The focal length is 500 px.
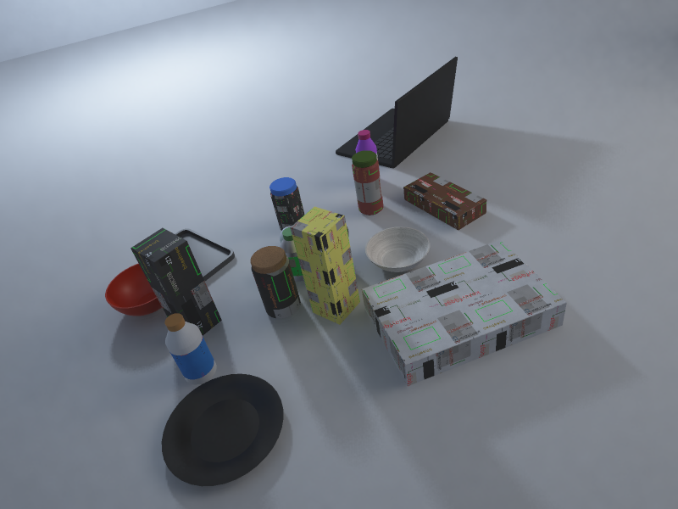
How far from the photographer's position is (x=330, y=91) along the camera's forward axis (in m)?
1.868

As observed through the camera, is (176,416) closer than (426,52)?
Yes

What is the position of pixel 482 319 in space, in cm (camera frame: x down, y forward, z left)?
(10.9, 84.1, -24.1)

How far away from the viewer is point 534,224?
1099 mm

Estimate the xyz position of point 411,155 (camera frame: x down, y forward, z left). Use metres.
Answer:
(-0.277, 1.411, -0.204)

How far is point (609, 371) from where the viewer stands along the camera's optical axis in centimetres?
79.5

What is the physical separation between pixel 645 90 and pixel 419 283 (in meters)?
1.092

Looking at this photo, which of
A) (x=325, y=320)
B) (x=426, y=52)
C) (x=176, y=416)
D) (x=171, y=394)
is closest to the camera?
(x=176, y=416)

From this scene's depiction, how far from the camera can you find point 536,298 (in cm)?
85.9

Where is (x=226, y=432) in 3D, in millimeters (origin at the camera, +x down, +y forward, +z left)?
(287, 812, 182)

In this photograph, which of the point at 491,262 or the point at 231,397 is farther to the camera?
the point at 491,262

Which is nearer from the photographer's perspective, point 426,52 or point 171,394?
point 171,394

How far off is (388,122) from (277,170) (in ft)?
1.271

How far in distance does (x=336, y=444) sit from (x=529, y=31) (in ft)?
6.218

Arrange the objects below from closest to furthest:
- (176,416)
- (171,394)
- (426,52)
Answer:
(176,416) < (171,394) < (426,52)

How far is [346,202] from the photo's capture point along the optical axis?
4.200 feet

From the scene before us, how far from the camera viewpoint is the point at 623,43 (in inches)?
70.36

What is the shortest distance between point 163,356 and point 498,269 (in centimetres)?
65.5

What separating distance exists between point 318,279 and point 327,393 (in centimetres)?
19.9

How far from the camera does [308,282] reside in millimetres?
935

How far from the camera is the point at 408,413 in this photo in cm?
79.2

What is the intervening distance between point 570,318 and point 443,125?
0.812 meters

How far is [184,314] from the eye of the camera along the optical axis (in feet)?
3.081
